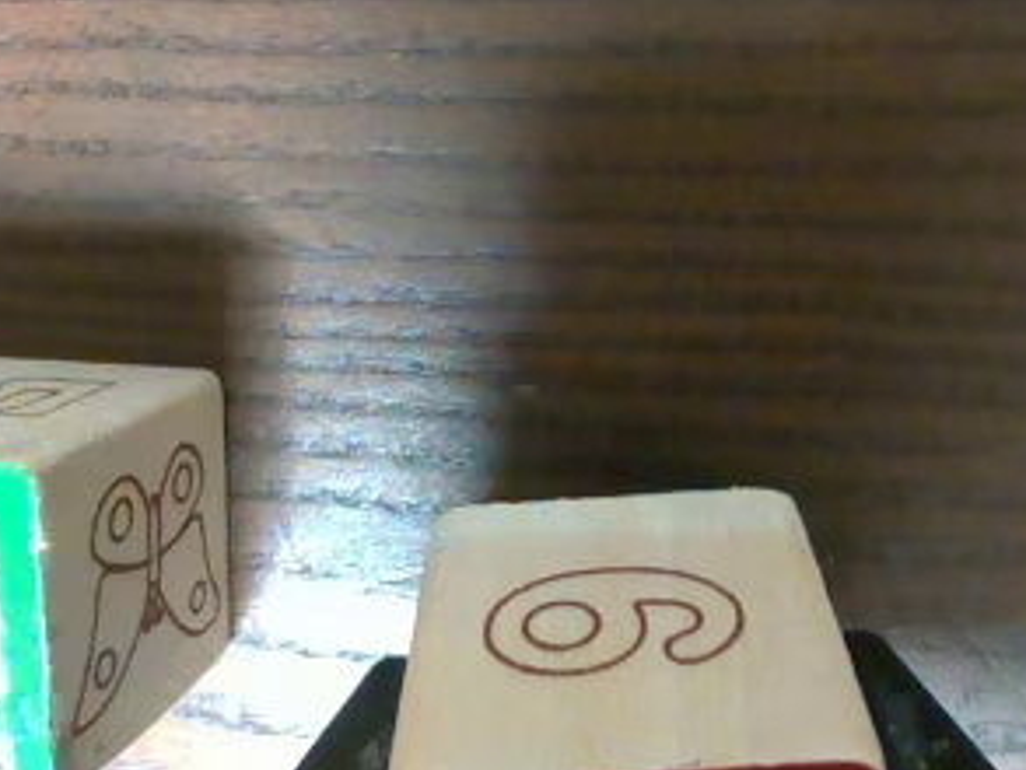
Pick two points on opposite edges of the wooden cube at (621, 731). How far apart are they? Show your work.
Real size ~ 3.0 cm
Opposite edges: (397, 731), (870, 731)
Size in pixels = 870 - 397 = 473 px
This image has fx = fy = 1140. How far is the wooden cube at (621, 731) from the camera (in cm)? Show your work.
Depth = focal length * real size / size in pixels = 1140 * 3.0 / 473 = 7.2 cm
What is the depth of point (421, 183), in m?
0.102
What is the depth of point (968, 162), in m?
0.097
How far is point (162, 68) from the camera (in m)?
0.103
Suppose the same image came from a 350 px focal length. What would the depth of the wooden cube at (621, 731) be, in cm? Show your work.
Depth = focal length * real size / size in pixels = 350 * 3.0 / 473 = 2.2 cm
